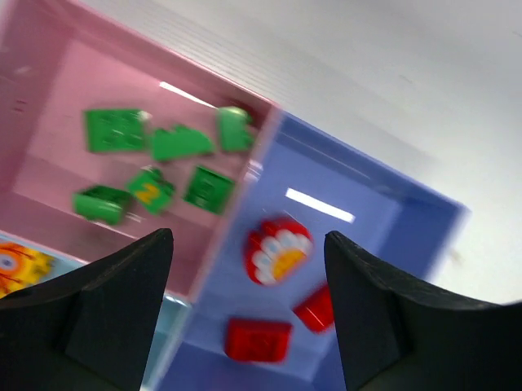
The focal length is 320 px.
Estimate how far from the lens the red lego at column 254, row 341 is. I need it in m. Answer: About 0.284 m
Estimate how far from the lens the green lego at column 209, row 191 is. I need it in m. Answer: About 0.256 m
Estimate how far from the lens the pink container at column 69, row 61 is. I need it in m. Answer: About 0.245 m
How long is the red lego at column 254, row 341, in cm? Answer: About 5.7 cm
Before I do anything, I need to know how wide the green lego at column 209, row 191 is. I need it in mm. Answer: About 32 mm
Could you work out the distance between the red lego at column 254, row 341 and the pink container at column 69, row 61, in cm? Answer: About 27.8 cm
